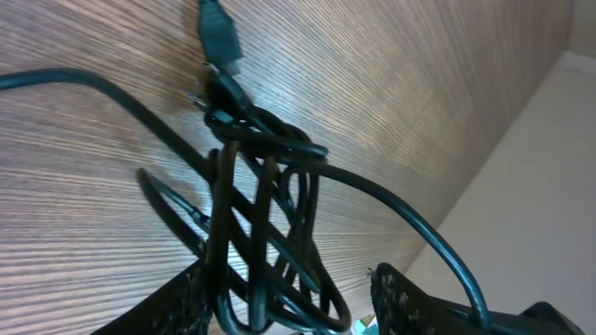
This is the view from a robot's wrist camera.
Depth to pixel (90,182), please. 17.0 centimeters
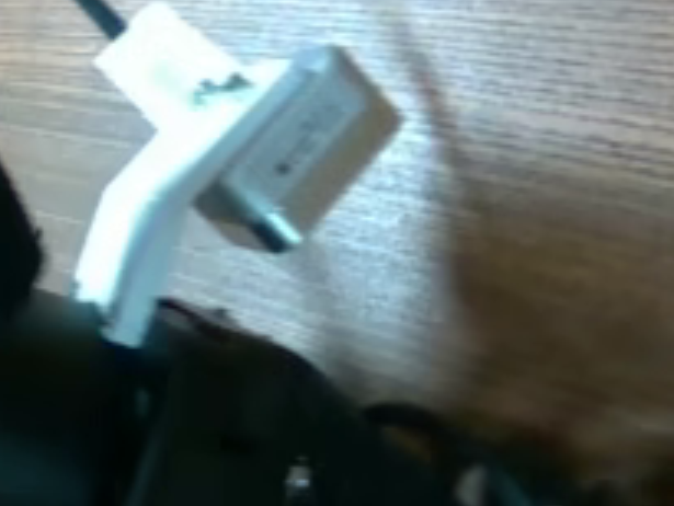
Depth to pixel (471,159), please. 30.0 centimeters
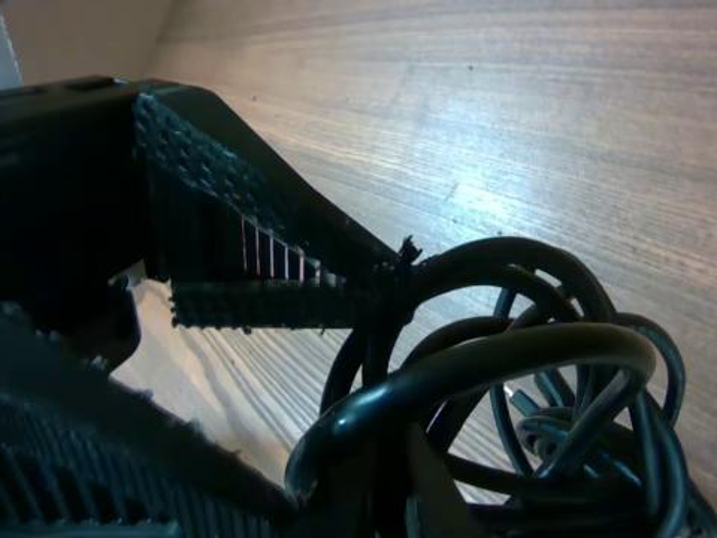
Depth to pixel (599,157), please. 28.9 centimeters
